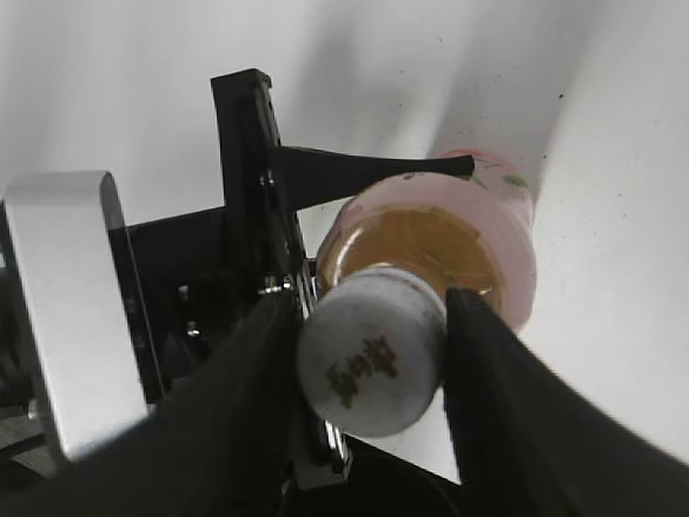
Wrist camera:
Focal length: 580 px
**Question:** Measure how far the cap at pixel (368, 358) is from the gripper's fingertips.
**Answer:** 16 mm.

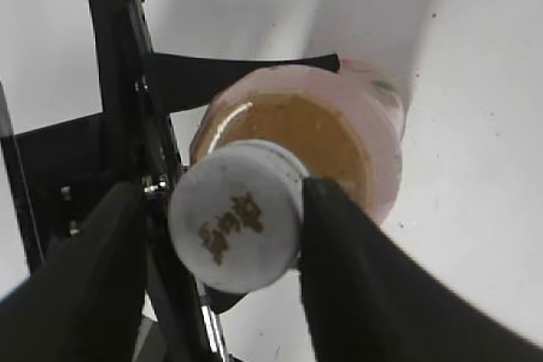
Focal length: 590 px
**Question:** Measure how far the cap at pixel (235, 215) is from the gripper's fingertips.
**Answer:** 4 mm.

